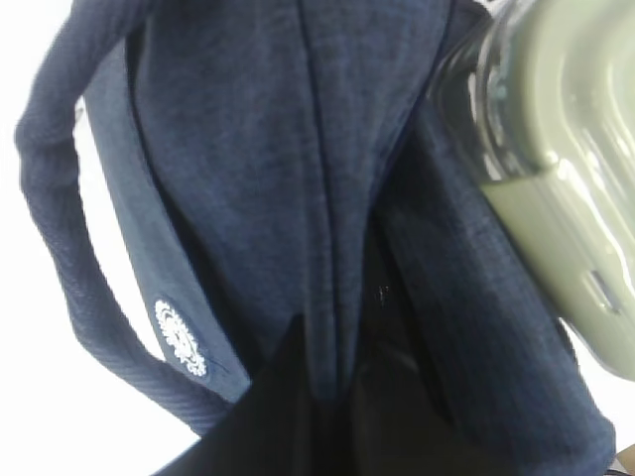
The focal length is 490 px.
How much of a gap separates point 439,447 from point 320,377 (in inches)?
1.06

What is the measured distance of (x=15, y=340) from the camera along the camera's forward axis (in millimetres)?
279

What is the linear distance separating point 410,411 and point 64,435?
0.285 m

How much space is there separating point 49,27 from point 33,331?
168 millimetres

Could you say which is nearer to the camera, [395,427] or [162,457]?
[395,427]

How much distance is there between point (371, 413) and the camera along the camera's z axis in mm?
76

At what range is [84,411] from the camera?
0.291 meters

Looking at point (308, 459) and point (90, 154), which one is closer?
point (308, 459)

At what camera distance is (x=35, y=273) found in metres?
0.277

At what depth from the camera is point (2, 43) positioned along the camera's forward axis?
25.9cm

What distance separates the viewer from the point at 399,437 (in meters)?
0.070

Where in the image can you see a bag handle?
(69, 258)

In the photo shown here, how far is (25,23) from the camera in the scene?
260 millimetres

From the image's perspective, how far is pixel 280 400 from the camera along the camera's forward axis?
0.080 m

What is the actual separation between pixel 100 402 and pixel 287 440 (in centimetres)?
26.6

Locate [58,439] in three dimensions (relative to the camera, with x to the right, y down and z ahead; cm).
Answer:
(-15.3, 12.8, 29.0)

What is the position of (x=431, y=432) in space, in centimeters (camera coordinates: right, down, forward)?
(1.6, 3.0, 7.0)
